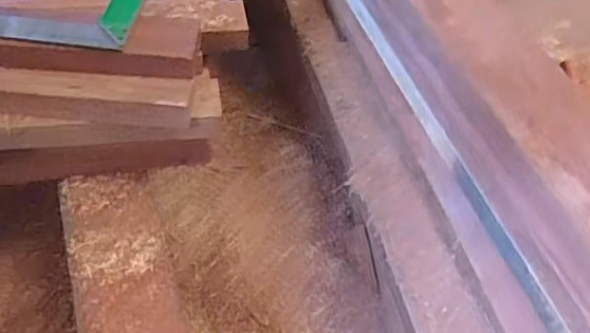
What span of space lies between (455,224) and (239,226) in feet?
1.12

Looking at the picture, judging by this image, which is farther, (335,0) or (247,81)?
(247,81)

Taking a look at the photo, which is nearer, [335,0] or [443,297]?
[443,297]

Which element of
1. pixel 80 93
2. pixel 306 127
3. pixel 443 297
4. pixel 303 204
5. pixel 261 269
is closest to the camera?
pixel 80 93

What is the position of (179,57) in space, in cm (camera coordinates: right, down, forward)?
(-13.3, -12.4, 68.3)

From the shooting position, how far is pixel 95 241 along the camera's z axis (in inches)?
27.03

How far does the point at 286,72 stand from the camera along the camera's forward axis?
1.32 metres

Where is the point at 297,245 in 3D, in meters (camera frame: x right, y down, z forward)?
(0.001, 0.126, 0.974)

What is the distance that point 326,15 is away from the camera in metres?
1.14

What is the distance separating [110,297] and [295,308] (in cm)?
35.2

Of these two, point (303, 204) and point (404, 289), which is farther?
point (303, 204)

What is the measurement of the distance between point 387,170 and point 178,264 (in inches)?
13.08

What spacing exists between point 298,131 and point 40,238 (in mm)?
569

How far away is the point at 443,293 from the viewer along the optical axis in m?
0.75

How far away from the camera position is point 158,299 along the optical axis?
2.168ft

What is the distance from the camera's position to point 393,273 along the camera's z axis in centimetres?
79.7

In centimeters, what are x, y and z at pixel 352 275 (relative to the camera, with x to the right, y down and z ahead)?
(8.5, 16.8, 95.9)

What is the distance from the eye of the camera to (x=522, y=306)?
2.217ft

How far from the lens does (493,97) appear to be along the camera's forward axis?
73.9cm

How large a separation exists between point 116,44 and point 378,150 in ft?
1.39

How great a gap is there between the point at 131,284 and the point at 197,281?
24.1 centimetres

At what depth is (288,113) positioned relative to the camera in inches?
53.14

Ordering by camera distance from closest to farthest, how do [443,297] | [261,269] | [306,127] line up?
1. [443,297]
2. [261,269]
3. [306,127]
